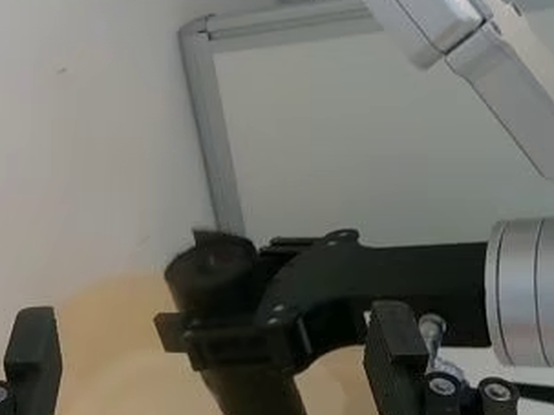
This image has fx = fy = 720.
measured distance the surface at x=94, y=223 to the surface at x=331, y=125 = 11 inches
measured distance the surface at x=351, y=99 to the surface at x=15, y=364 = 25 inches
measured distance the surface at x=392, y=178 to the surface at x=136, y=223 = 11 inches
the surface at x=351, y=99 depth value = 30 inches
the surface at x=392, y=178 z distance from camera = 30 inches
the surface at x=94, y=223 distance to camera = 25 inches
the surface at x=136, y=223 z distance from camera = 28 inches
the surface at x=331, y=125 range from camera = 30 inches
